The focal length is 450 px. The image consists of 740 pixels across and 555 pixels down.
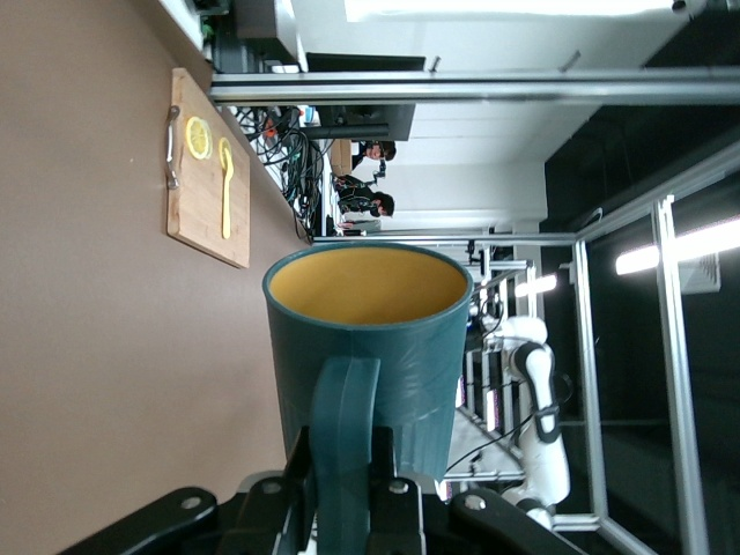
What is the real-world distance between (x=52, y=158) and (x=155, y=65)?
25.5 cm

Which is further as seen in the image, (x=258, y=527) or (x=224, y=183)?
(x=224, y=183)

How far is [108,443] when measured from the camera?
1.497 ft

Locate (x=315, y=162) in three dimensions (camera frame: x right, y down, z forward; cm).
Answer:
(-22.0, -44.9, 168.1)

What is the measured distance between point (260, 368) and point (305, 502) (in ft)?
3.24

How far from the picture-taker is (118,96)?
0.49m

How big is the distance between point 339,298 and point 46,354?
0.32 m

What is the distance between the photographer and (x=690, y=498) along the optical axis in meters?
1.26

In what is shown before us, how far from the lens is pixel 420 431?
0.16m

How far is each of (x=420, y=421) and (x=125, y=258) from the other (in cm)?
45.6

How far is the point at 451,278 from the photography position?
0.615 feet

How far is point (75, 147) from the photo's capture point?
0.42 meters

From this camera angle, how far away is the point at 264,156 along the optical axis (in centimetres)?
114.1

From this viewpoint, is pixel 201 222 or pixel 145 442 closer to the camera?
pixel 145 442

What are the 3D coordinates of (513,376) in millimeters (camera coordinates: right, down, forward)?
(370, 249, 1182)

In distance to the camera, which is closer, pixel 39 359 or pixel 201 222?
pixel 39 359

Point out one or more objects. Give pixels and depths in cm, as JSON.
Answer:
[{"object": "cup", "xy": [382, 334], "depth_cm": 13.8}]

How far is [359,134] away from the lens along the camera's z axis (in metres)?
1.42
